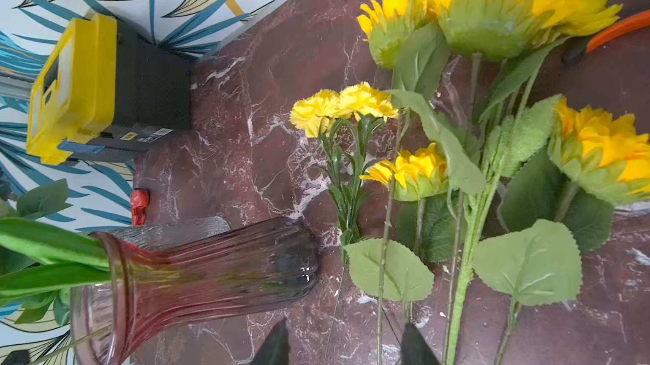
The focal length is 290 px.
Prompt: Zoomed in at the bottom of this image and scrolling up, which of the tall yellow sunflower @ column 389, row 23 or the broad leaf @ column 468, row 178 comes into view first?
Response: the broad leaf

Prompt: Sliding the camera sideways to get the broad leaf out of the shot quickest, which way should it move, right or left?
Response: left

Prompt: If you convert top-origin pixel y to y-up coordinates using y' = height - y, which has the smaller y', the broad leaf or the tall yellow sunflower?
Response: the broad leaf

